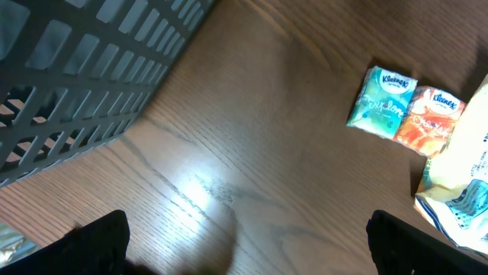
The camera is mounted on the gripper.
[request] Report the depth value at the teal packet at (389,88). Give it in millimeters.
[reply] Around 281 mm
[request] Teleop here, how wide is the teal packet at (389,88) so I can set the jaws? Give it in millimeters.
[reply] Around 54 mm
